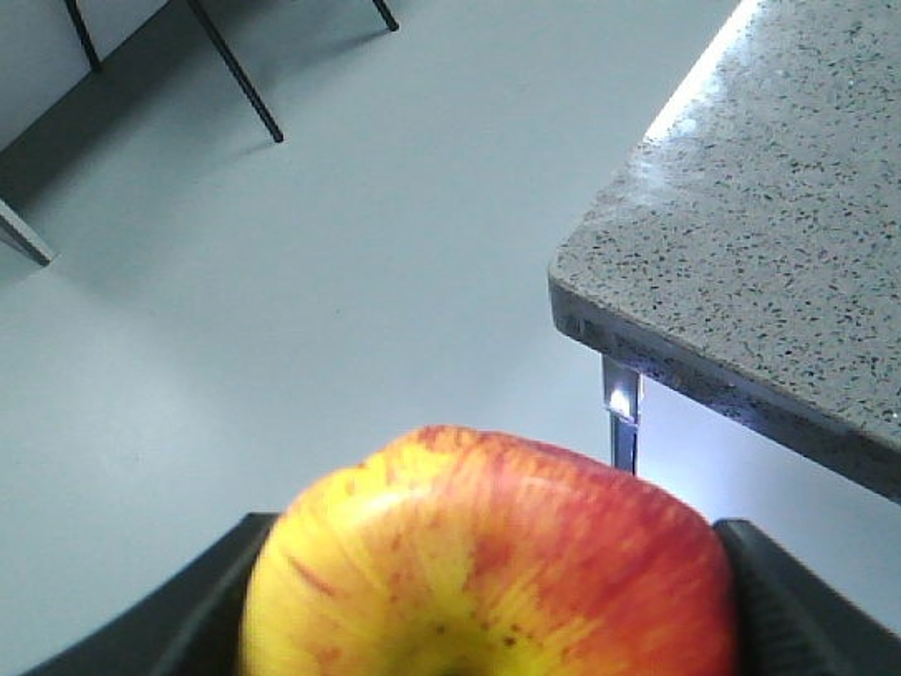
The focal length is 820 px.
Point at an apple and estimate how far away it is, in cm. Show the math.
Position in the image: (482, 613)
Opposite edges: (244, 610), (732, 610)
Apparent size = 732 - 244 = 488 px
Real size ≈ 5.8 cm
Distance from the camera = focal length * real size / apparent size = 820 * 5.8 / 488 = 9.7 cm
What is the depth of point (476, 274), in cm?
138.3
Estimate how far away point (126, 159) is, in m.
1.628
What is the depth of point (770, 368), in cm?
29.0
